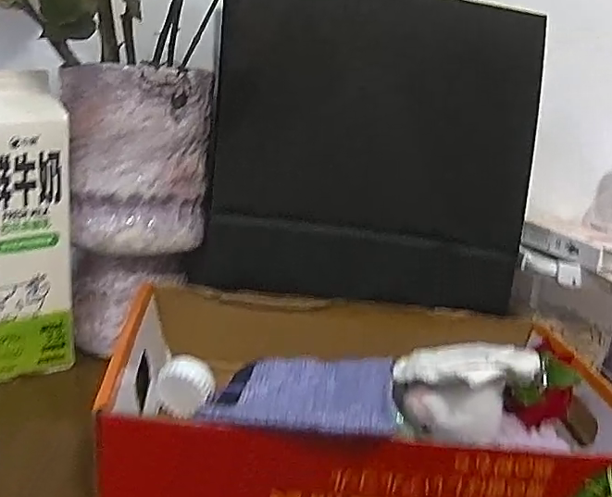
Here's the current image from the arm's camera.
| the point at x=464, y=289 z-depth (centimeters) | 54.8 |
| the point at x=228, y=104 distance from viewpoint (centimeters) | 51.1 |
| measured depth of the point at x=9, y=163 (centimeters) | 44.4 |
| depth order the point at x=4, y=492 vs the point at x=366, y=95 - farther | point at x=366, y=95 |
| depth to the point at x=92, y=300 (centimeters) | 52.9 |
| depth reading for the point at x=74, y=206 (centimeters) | 49.9 |
